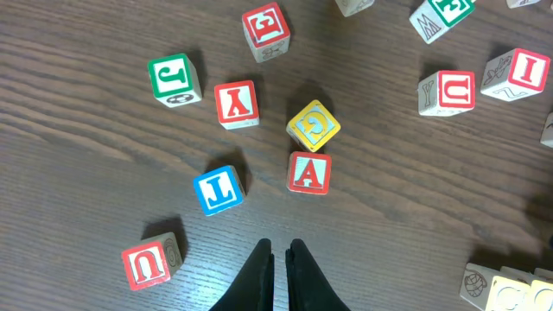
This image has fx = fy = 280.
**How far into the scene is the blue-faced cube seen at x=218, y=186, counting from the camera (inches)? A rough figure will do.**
It's 8 inches away.

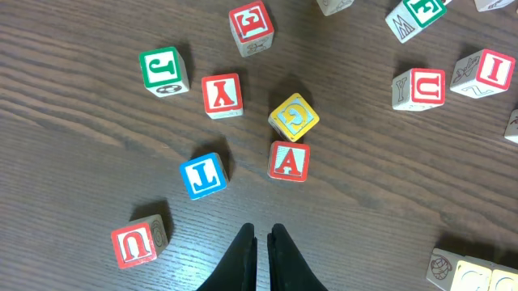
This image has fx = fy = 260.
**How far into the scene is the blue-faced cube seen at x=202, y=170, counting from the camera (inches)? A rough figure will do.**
It's 8 inches away.

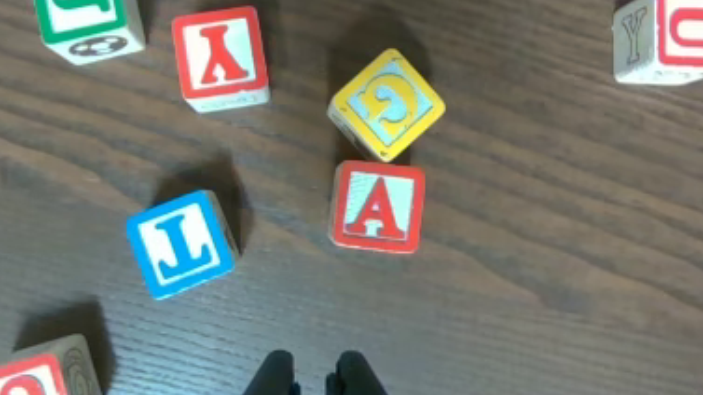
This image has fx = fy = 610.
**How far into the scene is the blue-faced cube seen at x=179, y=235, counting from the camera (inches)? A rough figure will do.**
It's 8 inches away.

